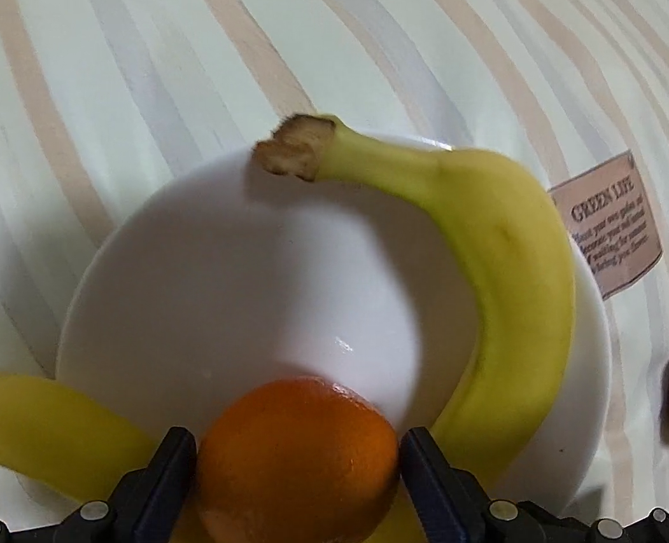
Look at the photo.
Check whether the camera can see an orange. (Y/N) Y
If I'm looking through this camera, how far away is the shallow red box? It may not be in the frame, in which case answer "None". None
